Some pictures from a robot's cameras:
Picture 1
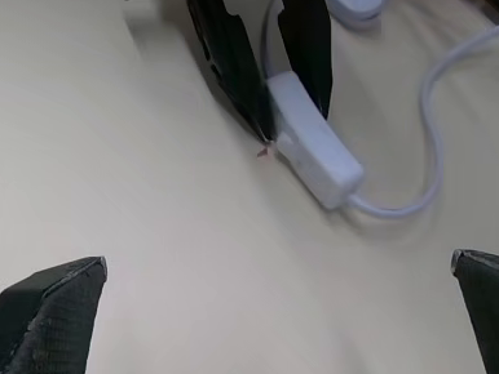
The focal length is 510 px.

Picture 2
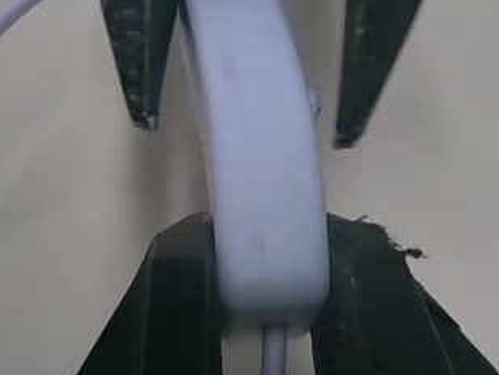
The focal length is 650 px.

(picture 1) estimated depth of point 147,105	22.0cm
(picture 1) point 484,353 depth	9.2cm
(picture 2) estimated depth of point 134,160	17.3cm
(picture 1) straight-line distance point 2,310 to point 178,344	10.8cm
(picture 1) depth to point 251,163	22.0cm
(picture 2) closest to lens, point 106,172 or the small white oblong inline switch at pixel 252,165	the small white oblong inline switch at pixel 252,165
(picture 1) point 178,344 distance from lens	17.1cm
